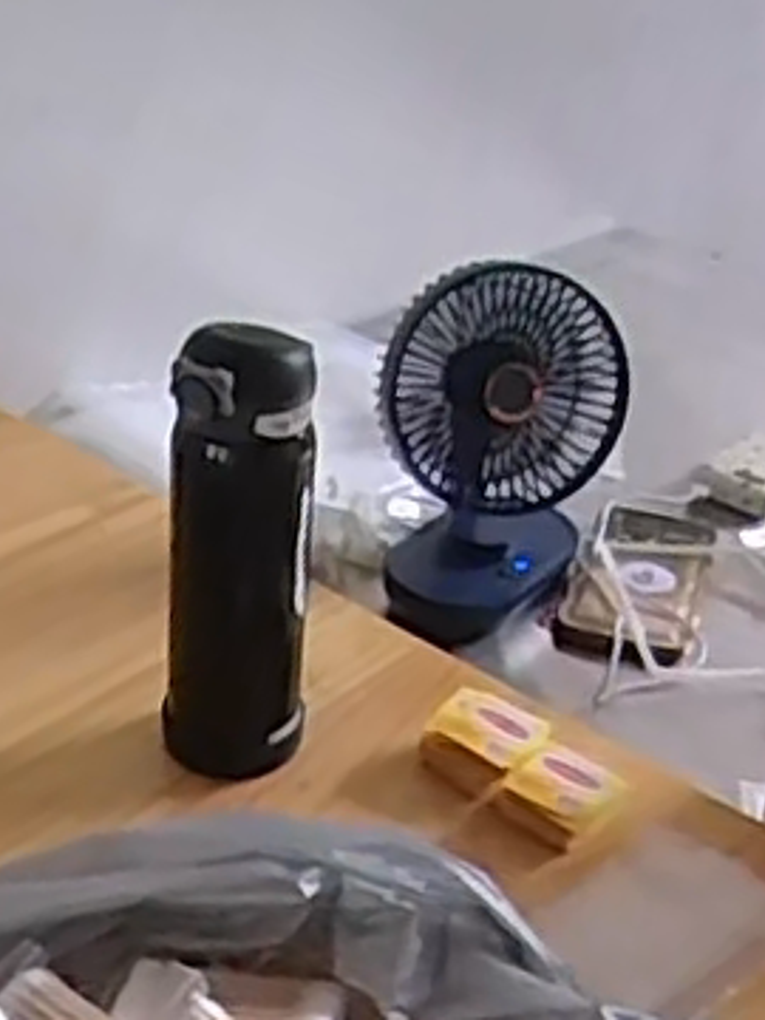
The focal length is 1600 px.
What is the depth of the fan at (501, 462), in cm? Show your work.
Edges: (476, 260), (476, 642)
Physical span ~ 22.5 cm
Apparent span = 642 - 260 = 382 px
Distance = focal length * physical span / apparent span = 1600 * 22.5 / 382 = 94.2 cm
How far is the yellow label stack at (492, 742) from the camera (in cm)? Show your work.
Edges: (513, 703), (451, 786)
Physical span ~ 4.9 cm
Apparent span = sqrt((513 - 451)**2 + (786 - 703)**2) = 104 px
Distance = focal length * physical span / apparent span = 1600 * 4.9 / 104 = 75.4 cm
